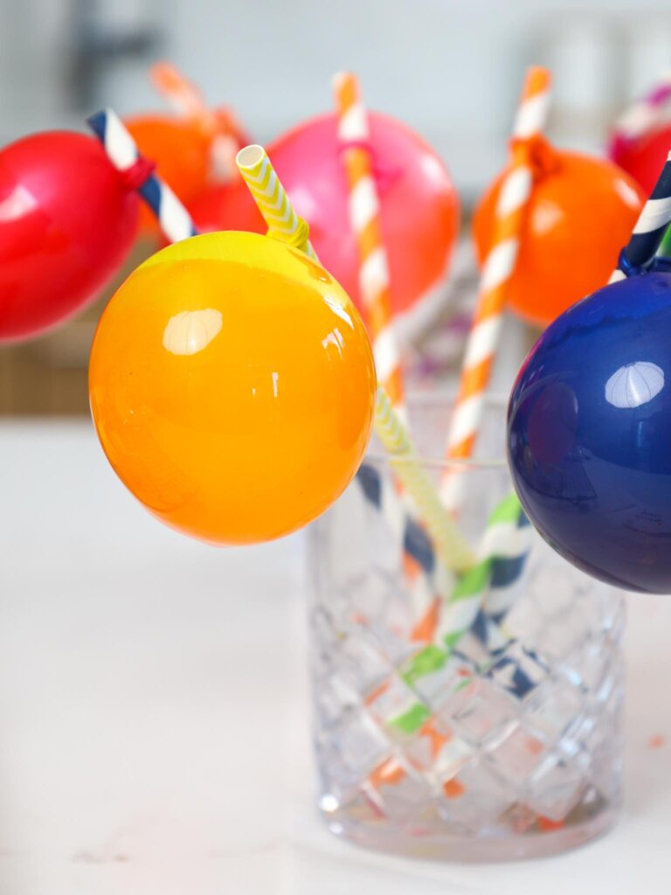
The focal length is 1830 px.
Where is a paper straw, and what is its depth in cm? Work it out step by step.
Position in the image: (377, 308)
Edges: (346, 76), (426, 635)
Size in the image = √((426 − 346)² + (635 − 76)²) = 565 px
Real size ≈ 15.1 cm
Distance from the camera = focal length × real size / size in the image = 1830 × 15.1 / 565 = 48.9 cm
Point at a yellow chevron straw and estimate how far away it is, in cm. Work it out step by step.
Position in the image: (385, 413)
Edges: (246, 149), (464, 567)
Size in the image = √((464 − 246)² + (567 − 149)²) = 471 px
Real size ≈ 11.1 cm
Distance from the camera = focal length × real size / size in the image = 1830 × 11.1 / 471 = 43.1 cm
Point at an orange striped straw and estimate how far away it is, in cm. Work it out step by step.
Position in the image: (494, 281)
Edges: (448, 507), (542, 70)
Size in the image = √((542 − 448)² + (507 − 70)²) = 447 px
Real size ≈ 11.9 cm
Distance from the camera = focal length × real size / size in the image = 1830 × 11.9 / 447 = 48.7 cm
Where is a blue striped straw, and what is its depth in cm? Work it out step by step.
Position in the image: (148, 182)
Edges: (96, 113), (187, 238)
Size in the image = √((187 − 96)² + (238 − 113)²) = 155 px
Real size ≈ 3.8 cm
Distance from the camera = focal length × real size / size in the image = 1830 × 3.8 / 155 = 44.9 cm
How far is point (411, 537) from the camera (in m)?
0.468
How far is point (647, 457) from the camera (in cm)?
35.3
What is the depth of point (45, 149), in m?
0.451
